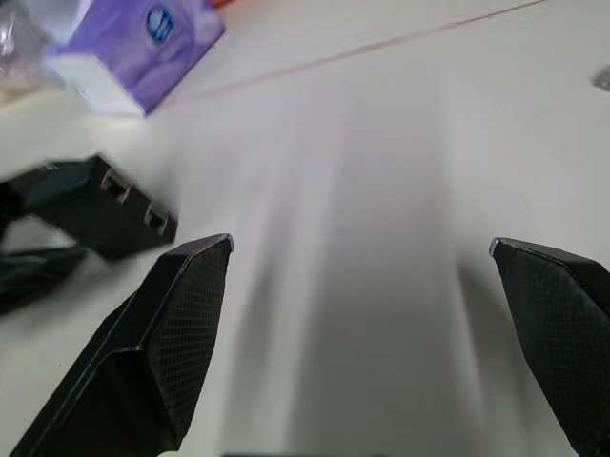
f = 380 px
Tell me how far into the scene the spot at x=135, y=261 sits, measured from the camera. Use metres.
0.187 metres
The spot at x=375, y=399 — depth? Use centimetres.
11.2 centimetres
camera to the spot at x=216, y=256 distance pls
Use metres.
0.093 metres
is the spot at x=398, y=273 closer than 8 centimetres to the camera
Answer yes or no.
no
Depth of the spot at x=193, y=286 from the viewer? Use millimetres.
77 millimetres
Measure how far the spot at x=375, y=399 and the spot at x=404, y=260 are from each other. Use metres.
0.049 metres
